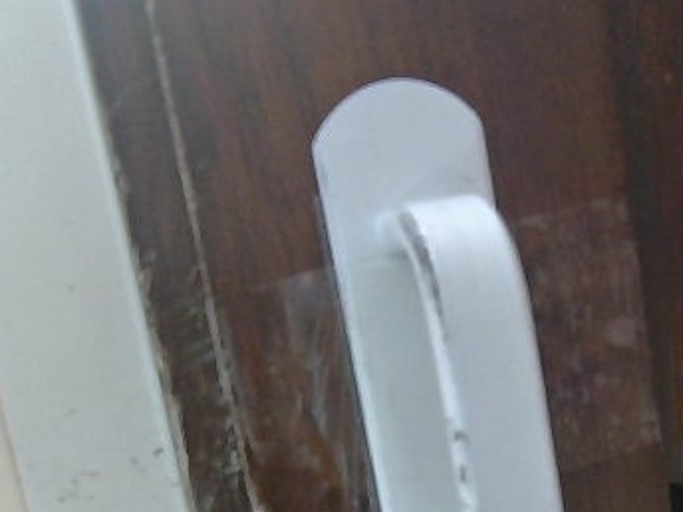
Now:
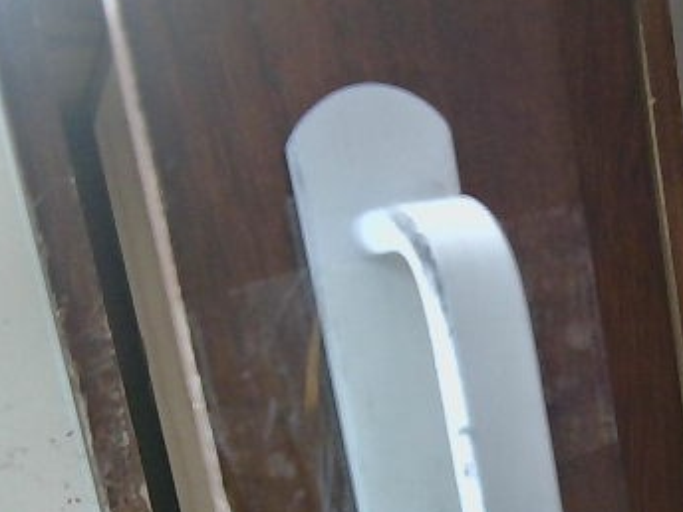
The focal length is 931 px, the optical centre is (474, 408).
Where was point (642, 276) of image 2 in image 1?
out of view
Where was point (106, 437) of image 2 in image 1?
[207, 459]
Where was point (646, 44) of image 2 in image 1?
out of view
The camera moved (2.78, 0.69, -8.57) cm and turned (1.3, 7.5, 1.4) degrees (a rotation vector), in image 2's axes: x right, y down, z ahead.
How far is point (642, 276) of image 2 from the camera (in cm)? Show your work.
Same point in image 1: out of view, so can't triangulate
Estimated depth: about 31.4 cm
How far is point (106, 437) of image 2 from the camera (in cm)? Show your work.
Same point in image 1: (207, 459)
Lens distortion: small
Without the rotation = (207, 459) rotated by (-1.3, -7.5, -1.4) degrees = (70, 492)
Shift in y = 492 - 437 = 55 px
Pixels from centre = 492 - 408 = 84 px
Depth = (focal length * move down - pixels from centre * move ahead) / shift = (931 * 0.69 - 84 * (-8.57)) / 55 = (642.39 - (-719.88)) / 55 = 1362.27 / 55 = 24.8 cm
